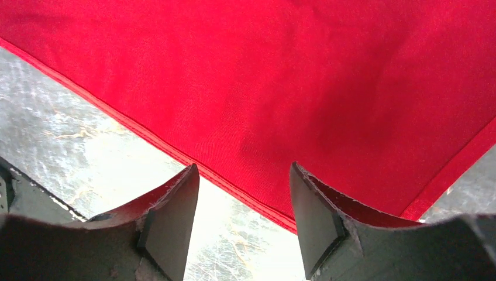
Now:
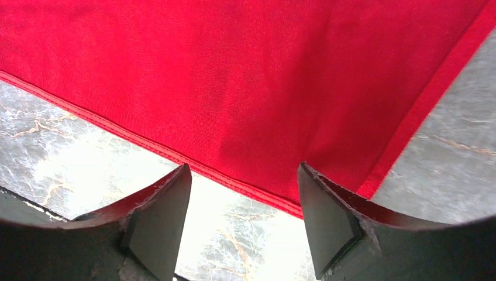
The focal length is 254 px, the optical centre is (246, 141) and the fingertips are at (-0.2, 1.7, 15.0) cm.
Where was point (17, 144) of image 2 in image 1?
[58, 145]
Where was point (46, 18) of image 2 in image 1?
[112, 34]
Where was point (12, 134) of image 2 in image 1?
[56, 135]
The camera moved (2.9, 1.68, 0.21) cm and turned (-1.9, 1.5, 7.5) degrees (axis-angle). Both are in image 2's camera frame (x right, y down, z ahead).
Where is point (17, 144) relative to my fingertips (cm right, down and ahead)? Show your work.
Match in image 1: (58, 145)
Lens distortion: small
Corrected for the turn = (58, 145) rotated by (1.9, -1.5, -7.5) degrees = (49, 162)
Disparity in x = 49 − 17 = 32 px
Pixels from centre = 49 − 246 = -197 px
Depth = (focal length × move right − pixels from centre × move ahead) ÷ disparity = (254 × 2.9 − (-197) × 0.21) ÷ 32 = (736.6 − (-41.37)) ÷ 32 = 777.97 ÷ 32 = 24.3 cm
Right of the camera ≈ -22.2 cm
Down from the camera ≈ 0.3 cm
From the fingertips = (right, down, depth) − fingertips = (-22.2, 0.3, 24.3) − (-0.2, 1.7, 15.0) = (-22.0, -1.4, 9.3) cm
If I closed now, would that point be between the fingertips? no
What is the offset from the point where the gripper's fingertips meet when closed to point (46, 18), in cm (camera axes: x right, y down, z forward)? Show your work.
Match in image 1: (112, 34)
Lens distortion: small
Corrected for the turn = (112, 34) rotated by (1.9, -1.5, -7.5) degrees = (88, 42)
Disparity in x = 88 − 46 = 42 px
Pixels from centre = 88 − 246 = -158 px
Depth = (focal length × move right − pixels from centre × move ahead) ÷ disparity = (254 × 2.9 − (-158) × 0.21) ÷ 42 = (736.6 − (-33.18)) ÷ 42 = 769.78 ÷ 42 = 18.3 cm
Right of the camera ≈ -14.6 cm
Down from the camera ≈ -9.0 cm
From the fingertips = (right, down, depth) − fingertips = (-14.6, -9.0, 18.3) − (-0.2, 1.7, 15.0) = (-14.4, -10.7, 3.3) cm
If I closed now, would that point be between the fingertips? no
